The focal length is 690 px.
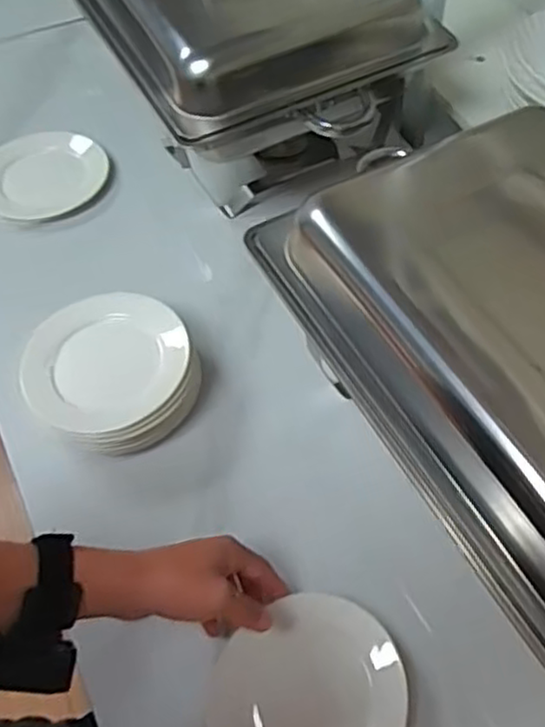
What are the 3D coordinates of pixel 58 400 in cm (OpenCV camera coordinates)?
(-20.1, 3.0, 71.8)

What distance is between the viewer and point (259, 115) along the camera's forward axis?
27.61 inches

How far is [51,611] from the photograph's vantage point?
514 mm

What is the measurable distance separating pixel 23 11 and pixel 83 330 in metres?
0.799

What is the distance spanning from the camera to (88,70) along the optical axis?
4.086ft

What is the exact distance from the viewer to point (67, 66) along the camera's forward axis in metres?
1.242

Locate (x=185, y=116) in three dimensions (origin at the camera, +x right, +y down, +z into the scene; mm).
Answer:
(-87, -259, 711)

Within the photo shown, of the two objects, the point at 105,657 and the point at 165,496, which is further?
the point at 165,496

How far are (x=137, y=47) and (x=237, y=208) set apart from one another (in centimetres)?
22.8

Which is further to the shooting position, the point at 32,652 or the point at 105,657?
the point at 105,657

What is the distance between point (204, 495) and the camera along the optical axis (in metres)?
0.740

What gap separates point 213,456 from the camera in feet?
2.444

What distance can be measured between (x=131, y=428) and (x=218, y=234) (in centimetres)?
34.3

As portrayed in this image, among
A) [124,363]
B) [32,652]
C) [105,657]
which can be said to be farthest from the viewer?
[124,363]

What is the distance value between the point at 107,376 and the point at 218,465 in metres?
0.144

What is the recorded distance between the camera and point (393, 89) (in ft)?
2.537

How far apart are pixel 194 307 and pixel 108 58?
0.521 meters

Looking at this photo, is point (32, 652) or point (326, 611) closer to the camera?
point (32, 652)

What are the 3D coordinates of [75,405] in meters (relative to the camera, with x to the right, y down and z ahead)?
(-0.185, 0.034, 0.716)

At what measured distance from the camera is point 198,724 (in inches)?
24.23

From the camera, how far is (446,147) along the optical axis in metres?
0.572

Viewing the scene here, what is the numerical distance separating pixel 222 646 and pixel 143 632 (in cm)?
6.9

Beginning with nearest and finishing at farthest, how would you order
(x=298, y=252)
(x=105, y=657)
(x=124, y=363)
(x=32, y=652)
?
(x=32, y=652)
(x=298, y=252)
(x=105, y=657)
(x=124, y=363)
